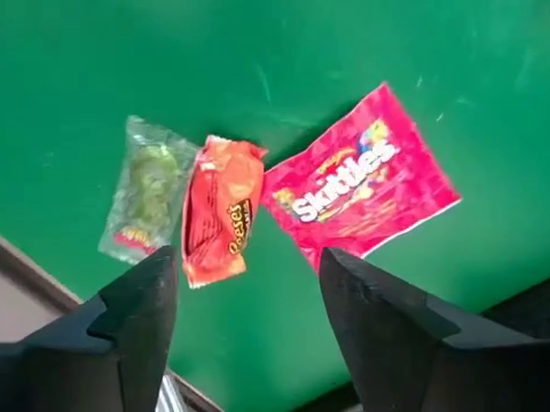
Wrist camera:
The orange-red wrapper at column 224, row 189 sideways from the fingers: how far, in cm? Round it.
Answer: Close to 1 cm left.
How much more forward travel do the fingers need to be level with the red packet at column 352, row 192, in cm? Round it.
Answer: The red packet at column 352, row 192: 8 cm.
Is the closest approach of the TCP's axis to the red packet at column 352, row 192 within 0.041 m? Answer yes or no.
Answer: No.
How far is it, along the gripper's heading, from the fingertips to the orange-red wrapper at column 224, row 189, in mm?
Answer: 78 mm ahead.
